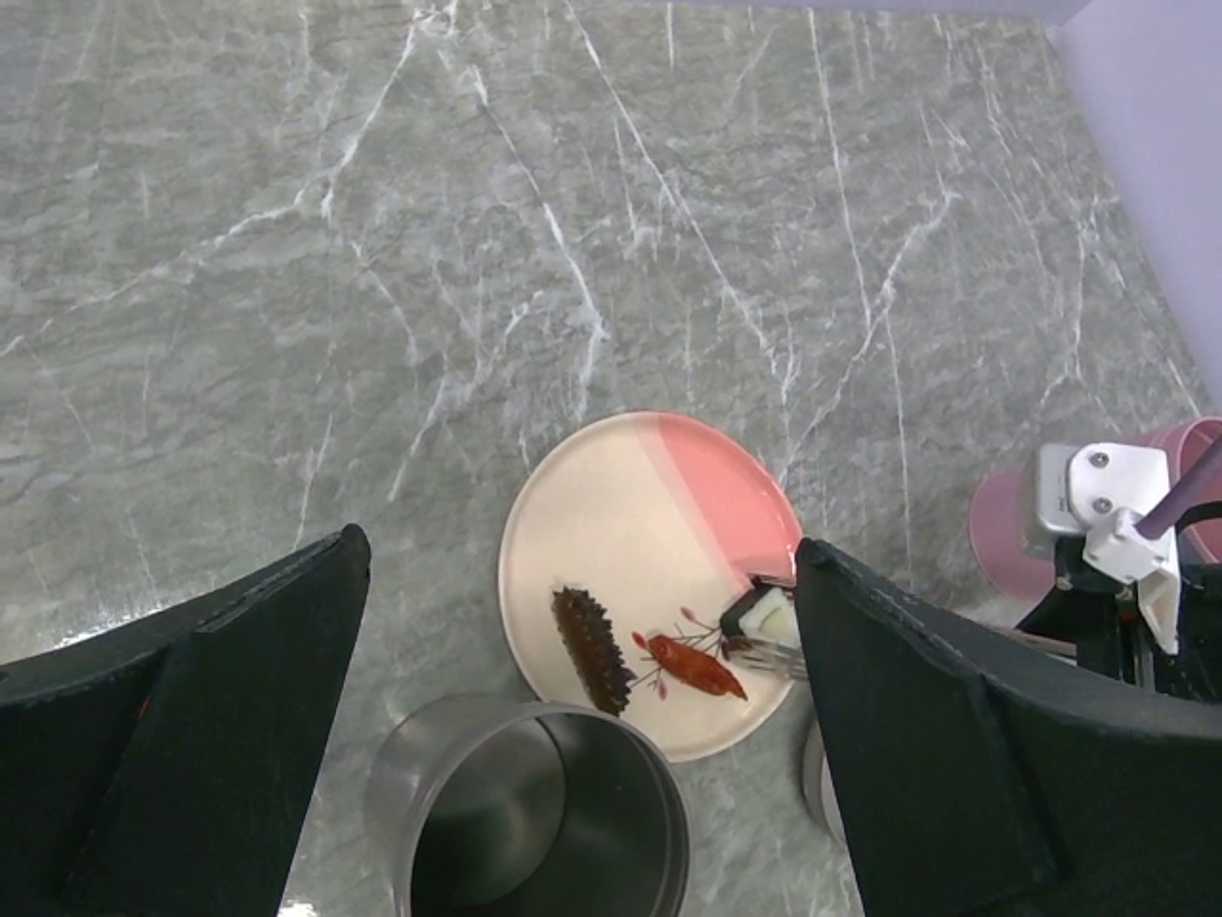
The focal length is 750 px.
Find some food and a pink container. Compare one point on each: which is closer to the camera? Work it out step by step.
Food: pixel (680, 660), depth ~ 43.3 cm
Pink container: pixel (995, 520), depth ~ 55.2 cm
Comparison: 43.3 < 55.2
Closer: food
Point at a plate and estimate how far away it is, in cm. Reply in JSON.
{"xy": [652, 514], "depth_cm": 46.7}
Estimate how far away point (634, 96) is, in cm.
55.7
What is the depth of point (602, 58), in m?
0.556
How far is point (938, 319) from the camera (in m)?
0.619
